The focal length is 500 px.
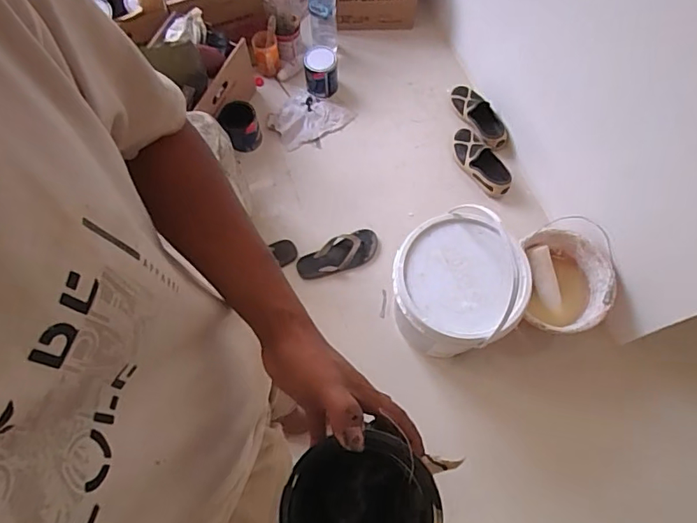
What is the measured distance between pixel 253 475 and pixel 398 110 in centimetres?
140.3

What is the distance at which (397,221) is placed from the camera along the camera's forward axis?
1561 millimetres

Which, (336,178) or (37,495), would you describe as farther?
(336,178)

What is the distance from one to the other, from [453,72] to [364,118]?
1.072 feet

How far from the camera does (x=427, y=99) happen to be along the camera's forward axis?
1692mm

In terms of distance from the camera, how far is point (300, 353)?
38.5cm

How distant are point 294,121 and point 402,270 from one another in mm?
805

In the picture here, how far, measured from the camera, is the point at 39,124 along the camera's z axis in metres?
0.231

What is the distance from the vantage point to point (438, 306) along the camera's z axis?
3.617 ft

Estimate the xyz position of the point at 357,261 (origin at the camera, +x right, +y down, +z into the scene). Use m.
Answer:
(0.028, 0.001, 1.497)

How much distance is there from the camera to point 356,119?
1671 mm

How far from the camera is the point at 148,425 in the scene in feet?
1.061

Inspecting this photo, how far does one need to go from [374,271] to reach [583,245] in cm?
56.7

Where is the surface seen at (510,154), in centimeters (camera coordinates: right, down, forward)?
(50.5, -33.6, 156.5)

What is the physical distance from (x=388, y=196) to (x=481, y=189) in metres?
0.287

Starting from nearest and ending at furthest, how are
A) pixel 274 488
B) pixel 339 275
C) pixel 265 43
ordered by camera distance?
1. pixel 274 488
2. pixel 339 275
3. pixel 265 43

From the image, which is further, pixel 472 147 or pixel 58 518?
pixel 472 147

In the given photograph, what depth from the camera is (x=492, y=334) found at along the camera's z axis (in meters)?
1.075

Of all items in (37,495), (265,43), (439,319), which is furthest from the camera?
(265,43)

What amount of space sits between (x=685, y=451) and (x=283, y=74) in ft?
5.264

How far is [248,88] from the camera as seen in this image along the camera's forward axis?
1.665 meters

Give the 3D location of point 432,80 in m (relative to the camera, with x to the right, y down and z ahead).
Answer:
(0.284, -0.607, 1.681)

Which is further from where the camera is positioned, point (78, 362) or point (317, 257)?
point (317, 257)
